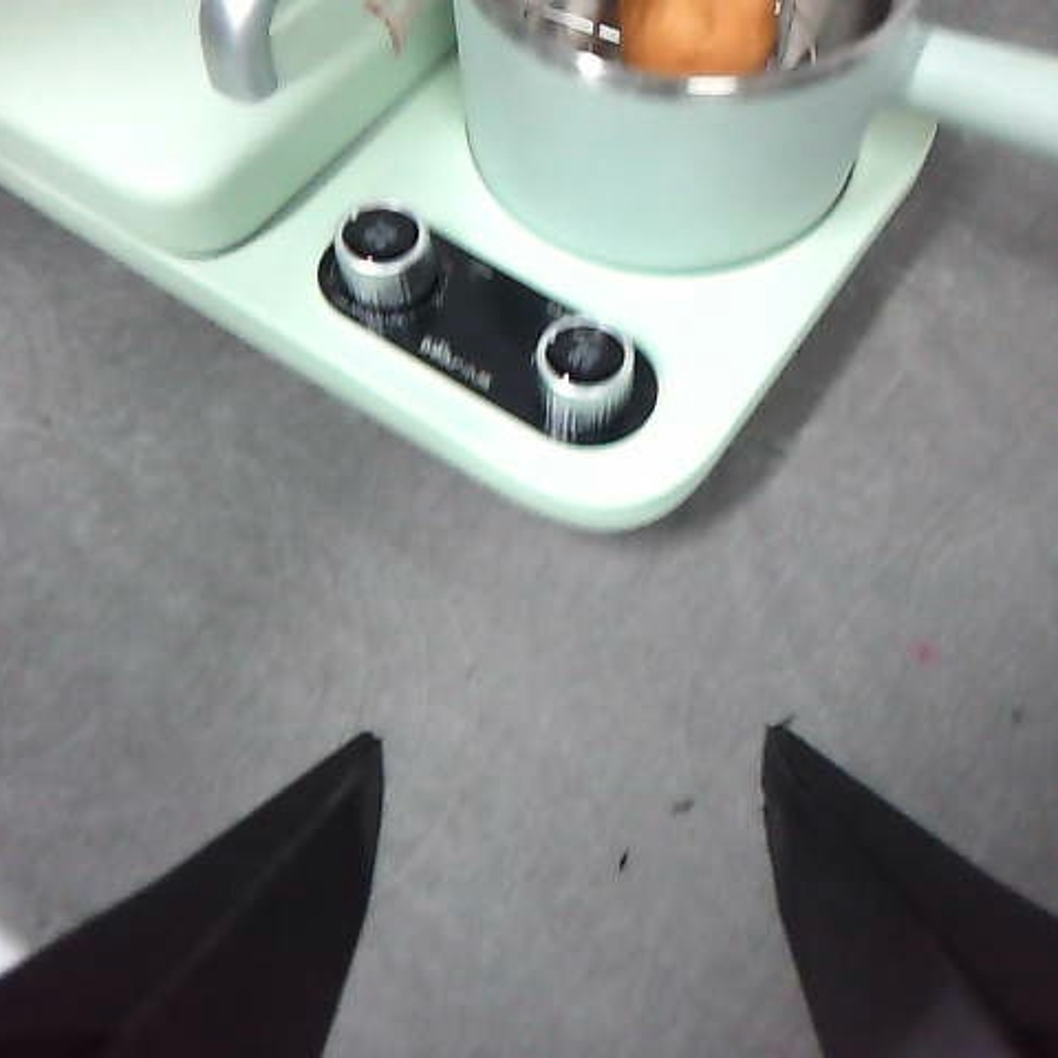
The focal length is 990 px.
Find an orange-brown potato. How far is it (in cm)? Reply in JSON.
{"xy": [682, 38], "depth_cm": 32.5}
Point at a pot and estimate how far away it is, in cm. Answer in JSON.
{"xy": [638, 170], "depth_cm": 32.1}
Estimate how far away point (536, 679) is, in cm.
35.3
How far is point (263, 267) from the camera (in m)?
0.358
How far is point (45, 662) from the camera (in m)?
0.350
